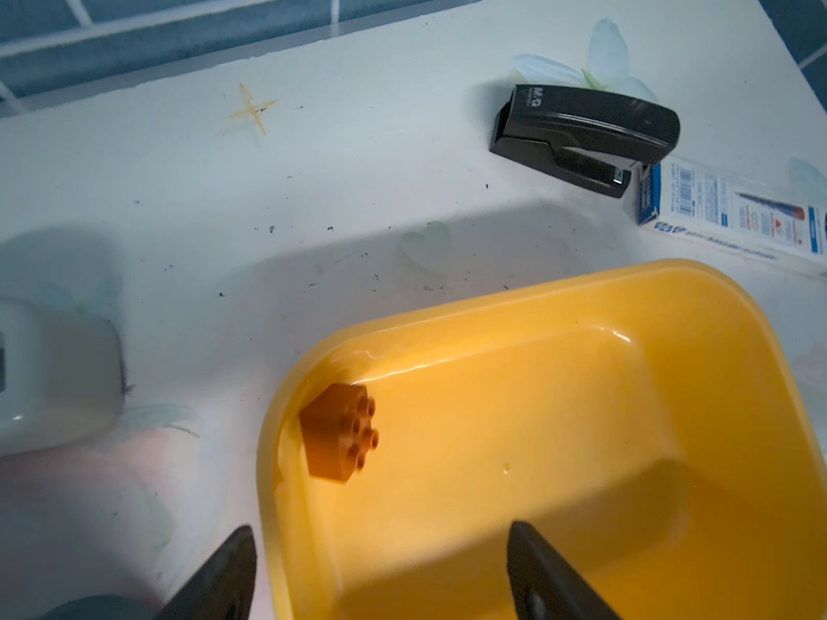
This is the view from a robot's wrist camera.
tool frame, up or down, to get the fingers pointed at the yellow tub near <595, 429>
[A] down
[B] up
[A] down
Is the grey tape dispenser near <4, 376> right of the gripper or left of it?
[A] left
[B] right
[A] left
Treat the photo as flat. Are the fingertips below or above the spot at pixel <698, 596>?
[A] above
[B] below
[A] above
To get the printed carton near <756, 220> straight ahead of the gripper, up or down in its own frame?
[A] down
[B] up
[B] up
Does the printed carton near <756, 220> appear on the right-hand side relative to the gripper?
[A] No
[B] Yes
[B] Yes
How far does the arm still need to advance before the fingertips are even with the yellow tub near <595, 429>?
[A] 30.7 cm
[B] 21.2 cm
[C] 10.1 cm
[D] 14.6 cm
[C] 10.1 cm
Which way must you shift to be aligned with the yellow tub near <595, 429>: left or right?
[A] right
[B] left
[A] right
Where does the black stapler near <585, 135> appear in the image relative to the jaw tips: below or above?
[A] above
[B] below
[A] above
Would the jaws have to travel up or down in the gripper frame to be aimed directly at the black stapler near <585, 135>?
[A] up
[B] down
[A] up
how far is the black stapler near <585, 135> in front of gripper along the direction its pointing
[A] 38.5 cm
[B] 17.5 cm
[B] 17.5 cm
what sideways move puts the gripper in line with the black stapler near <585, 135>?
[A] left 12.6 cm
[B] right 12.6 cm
[B] right 12.6 cm
